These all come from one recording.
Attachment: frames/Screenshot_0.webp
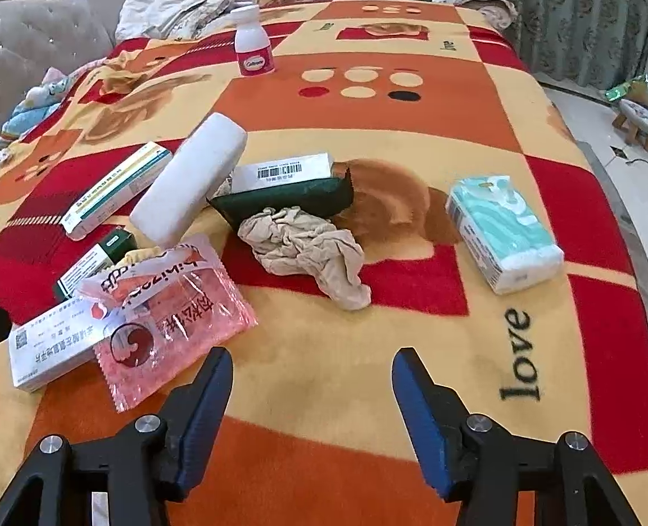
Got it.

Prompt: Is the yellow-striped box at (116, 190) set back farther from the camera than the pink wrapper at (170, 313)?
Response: yes

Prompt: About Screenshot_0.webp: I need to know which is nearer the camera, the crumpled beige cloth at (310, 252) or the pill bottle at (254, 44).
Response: crumpled beige cloth

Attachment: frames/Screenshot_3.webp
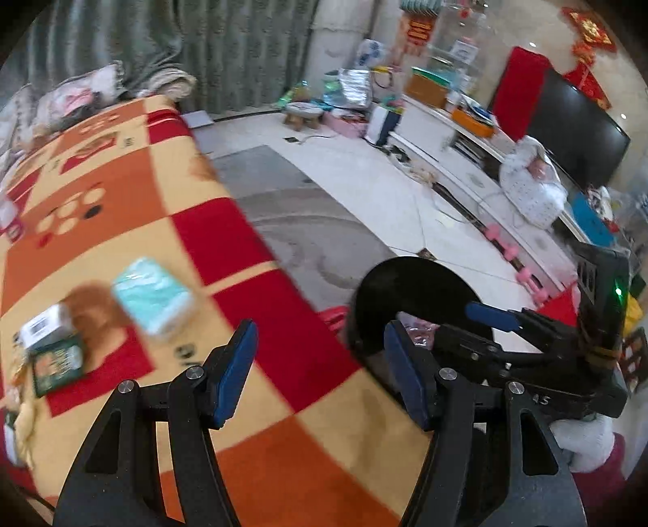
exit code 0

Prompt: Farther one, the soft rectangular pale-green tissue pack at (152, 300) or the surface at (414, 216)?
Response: surface at (414, 216)

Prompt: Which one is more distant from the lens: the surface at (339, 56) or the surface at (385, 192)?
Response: surface at (339, 56)

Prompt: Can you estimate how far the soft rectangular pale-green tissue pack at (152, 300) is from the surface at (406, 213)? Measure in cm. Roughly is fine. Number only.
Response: 121

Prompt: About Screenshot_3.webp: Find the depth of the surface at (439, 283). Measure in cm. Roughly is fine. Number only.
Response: 34

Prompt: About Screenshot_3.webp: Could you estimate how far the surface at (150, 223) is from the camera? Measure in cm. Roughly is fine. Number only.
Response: 26

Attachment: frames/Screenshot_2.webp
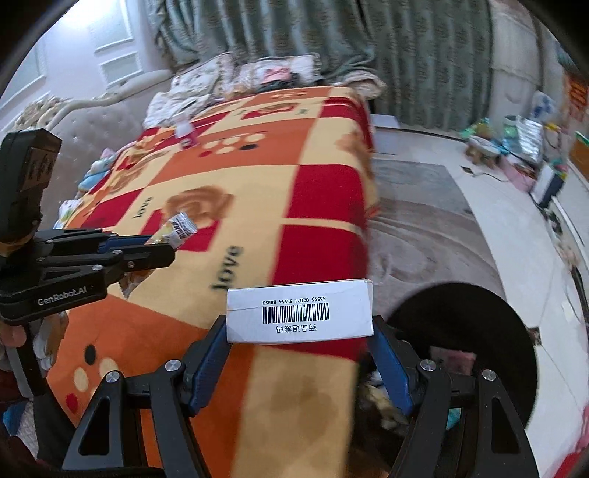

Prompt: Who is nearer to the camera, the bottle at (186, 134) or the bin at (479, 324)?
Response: bin

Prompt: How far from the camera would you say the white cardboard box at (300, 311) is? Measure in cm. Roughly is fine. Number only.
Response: 10

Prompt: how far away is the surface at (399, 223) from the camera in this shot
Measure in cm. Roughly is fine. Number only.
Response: 88

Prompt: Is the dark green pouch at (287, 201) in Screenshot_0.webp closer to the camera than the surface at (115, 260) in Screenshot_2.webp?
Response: no

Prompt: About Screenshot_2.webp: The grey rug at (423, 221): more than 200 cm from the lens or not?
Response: no

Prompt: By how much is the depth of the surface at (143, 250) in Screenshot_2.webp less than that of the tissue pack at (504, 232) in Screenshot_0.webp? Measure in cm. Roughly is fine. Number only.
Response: 6

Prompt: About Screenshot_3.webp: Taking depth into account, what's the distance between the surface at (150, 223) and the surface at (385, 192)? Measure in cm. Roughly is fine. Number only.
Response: 123

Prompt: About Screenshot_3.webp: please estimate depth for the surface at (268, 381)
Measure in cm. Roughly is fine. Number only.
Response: 19

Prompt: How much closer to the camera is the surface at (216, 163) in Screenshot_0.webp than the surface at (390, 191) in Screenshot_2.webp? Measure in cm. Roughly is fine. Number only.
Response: 82

